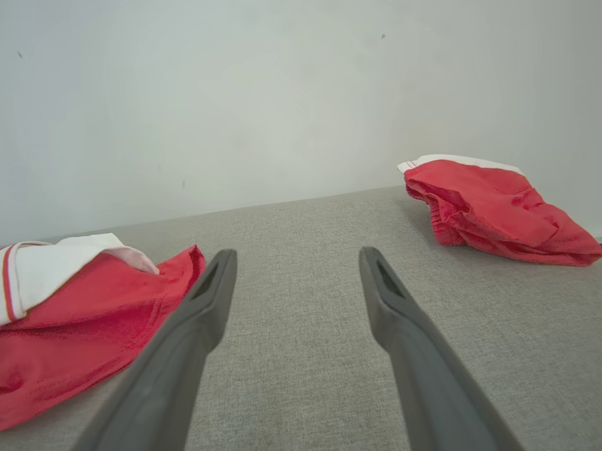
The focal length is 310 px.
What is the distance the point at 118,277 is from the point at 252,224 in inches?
6.71

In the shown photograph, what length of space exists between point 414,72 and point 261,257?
43.7 cm

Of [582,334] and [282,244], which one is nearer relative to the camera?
[582,334]

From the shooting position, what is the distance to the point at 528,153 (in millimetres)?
607

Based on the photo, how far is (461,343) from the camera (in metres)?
0.199

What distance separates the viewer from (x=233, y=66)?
0.512 m

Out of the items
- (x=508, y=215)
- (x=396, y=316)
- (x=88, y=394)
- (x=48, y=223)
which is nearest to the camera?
(x=396, y=316)

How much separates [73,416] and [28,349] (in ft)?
0.175

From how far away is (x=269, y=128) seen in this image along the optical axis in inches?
21.82

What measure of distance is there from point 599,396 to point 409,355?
18.3cm

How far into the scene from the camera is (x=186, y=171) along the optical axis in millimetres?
573

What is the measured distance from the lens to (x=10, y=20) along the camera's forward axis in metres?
0.461

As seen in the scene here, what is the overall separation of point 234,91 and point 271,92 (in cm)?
6.1

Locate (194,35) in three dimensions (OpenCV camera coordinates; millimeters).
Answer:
(-163, -292, 491)

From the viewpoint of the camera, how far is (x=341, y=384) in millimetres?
181

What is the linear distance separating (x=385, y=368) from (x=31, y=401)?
0.703 ft

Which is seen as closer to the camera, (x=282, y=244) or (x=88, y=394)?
(x=88, y=394)

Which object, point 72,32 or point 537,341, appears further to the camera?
point 72,32

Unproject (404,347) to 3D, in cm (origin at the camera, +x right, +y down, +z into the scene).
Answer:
(2.5, 3.0, 7.3)

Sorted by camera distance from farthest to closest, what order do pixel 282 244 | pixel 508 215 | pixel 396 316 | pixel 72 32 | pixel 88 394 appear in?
pixel 72 32 → pixel 282 244 → pixel 508 215 → pixel 88 394 → pixel 396 316

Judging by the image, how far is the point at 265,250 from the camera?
0.317m

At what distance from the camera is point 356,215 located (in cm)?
37.8

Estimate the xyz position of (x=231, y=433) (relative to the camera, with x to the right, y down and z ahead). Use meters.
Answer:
(-0.039, 0.115, 0.162)
